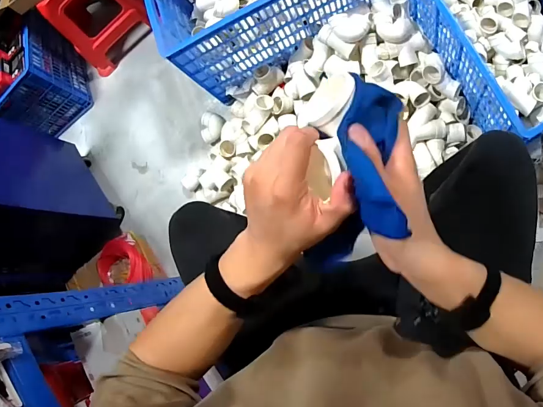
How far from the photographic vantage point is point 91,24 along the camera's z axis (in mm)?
1664

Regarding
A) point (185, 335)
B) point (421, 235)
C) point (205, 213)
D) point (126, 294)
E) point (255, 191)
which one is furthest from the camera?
point (126, 294)

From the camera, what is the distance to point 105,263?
121.0 centimetres

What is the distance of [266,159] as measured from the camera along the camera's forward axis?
1.052ft

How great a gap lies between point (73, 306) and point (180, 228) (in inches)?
12.34

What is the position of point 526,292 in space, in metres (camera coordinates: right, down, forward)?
(0.253, 0.102, 0.313)

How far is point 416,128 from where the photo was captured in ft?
3.276

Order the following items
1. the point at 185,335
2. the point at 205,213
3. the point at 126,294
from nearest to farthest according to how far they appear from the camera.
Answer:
1. the point at 185,335
2. the point at 205,213
3. the point at 126,294

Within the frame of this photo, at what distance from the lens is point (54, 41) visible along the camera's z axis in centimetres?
137.1

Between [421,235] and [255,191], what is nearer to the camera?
[421,235]

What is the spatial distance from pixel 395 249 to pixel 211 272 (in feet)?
0.632

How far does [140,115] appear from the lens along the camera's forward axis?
1457 mm

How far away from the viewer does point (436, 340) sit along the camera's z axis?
35.0cm

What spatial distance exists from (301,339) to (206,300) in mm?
133

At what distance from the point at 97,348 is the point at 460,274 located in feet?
2.710

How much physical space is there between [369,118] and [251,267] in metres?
0.178

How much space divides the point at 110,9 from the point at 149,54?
60.4cm

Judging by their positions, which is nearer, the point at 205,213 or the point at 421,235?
the point at 421,235

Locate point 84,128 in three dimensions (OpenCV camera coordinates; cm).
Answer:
(-85.7, -30.7, 153.8)

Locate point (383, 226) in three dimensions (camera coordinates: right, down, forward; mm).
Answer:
(84, 18, 276)

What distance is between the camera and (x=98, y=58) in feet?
4.821

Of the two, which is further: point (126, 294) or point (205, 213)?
point (126, 294)

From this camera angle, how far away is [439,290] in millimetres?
304
